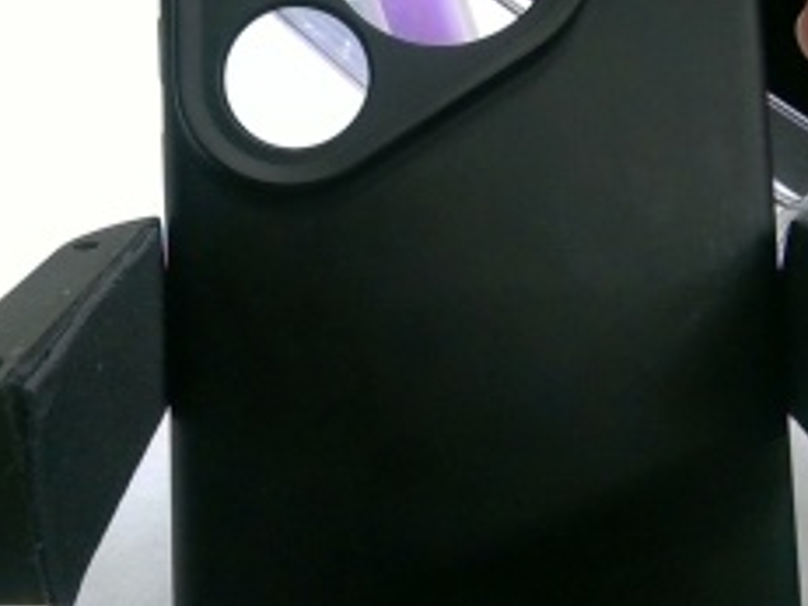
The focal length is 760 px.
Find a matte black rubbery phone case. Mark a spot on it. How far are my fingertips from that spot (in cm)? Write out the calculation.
Where the fingertips would meet: at (459, 266), depth ≈ 11.2 cm
Matte black rubbery phone case: at (480, 422), depth ≈ 8.9 cm
Forward = object depth - fingertip depth = 8.9 - 11.2 = -2.3 cm
Right of the fingertips ≈ 0.1 cm
Down from the fingertips ≈ 1.8 cm
Straight-line distance = √(forward² + right² + down²) = √((-2.3)² + 0.1² + 1.8²) = 2.9 cm
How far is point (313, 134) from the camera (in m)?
0.305
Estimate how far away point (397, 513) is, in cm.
8.8
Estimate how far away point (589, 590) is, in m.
0.084
